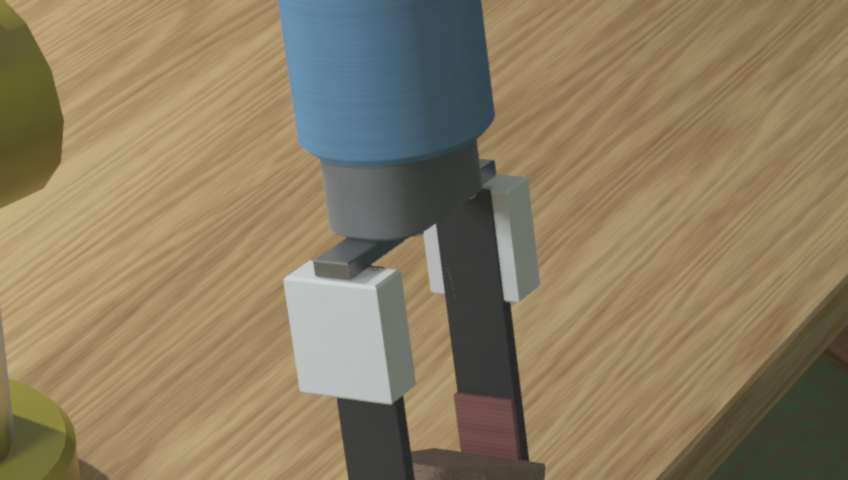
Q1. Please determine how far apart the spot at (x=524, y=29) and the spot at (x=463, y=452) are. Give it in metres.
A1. 0.67 m

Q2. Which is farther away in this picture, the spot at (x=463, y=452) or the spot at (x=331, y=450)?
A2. the spot at (x=331, y=450)

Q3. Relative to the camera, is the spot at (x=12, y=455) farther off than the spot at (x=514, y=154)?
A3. no

